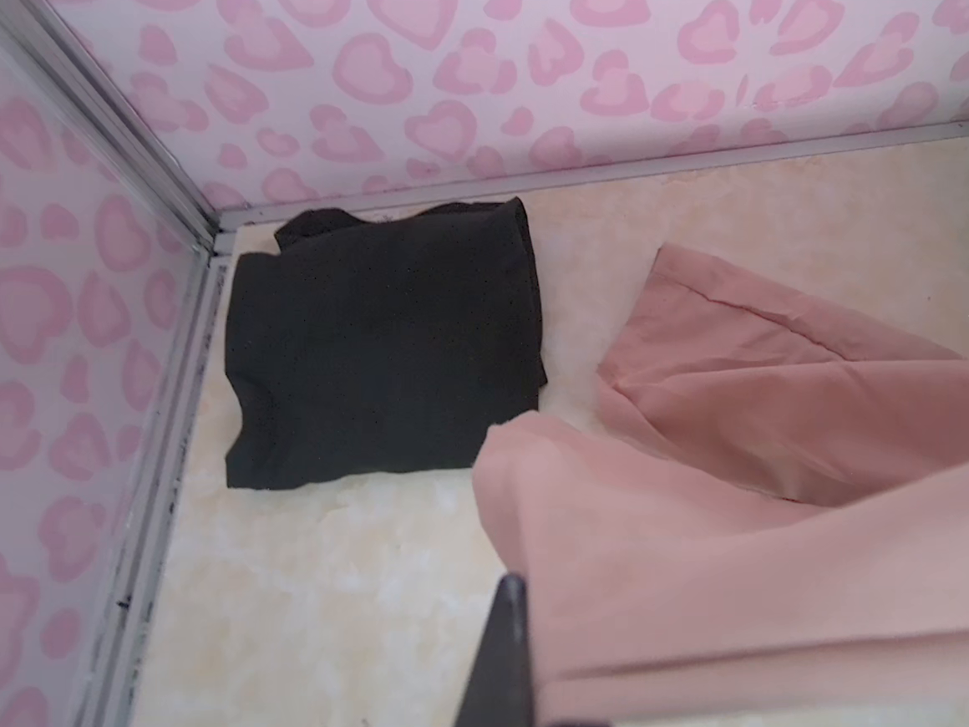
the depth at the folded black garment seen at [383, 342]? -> It's roughly 0.486 m from the lens.
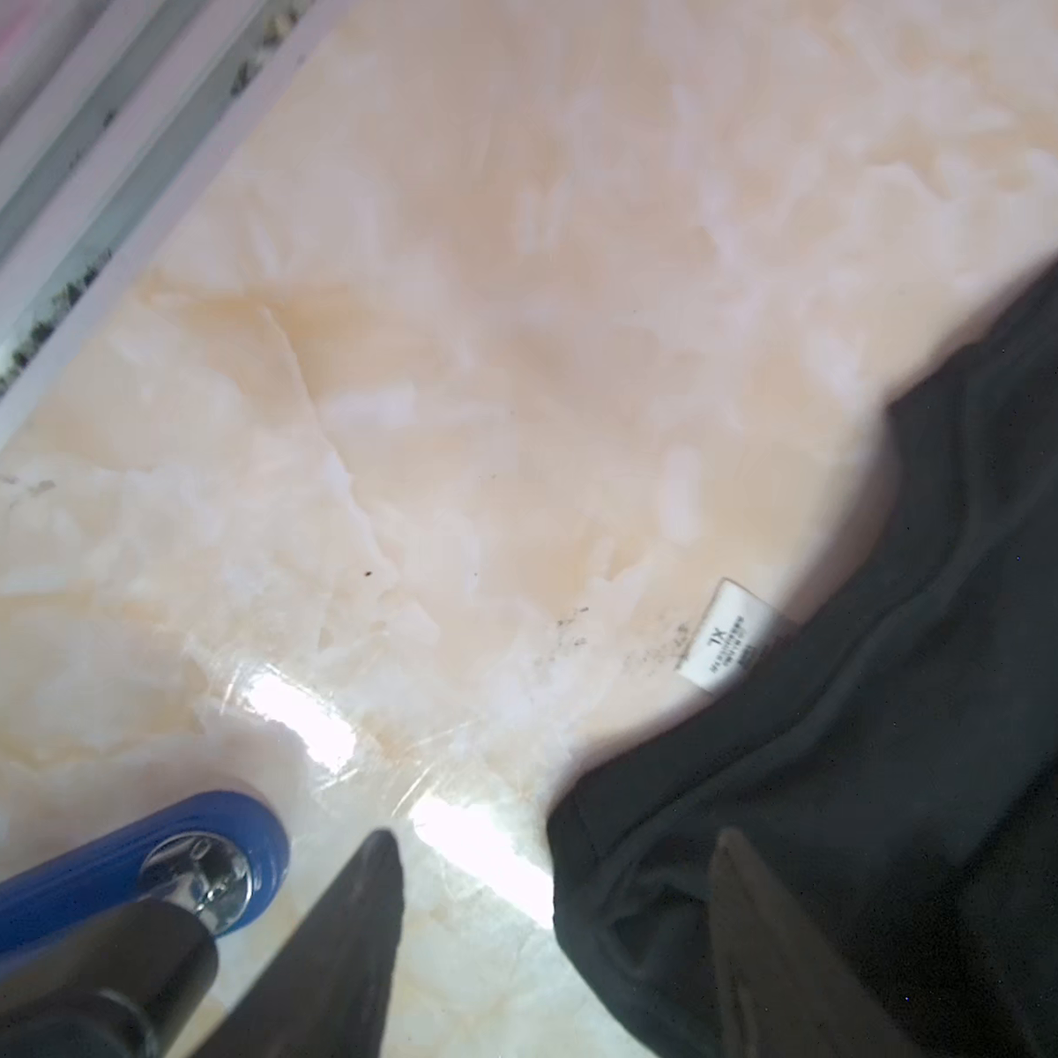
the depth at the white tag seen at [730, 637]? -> It's roughly 0.178 m from the lens.
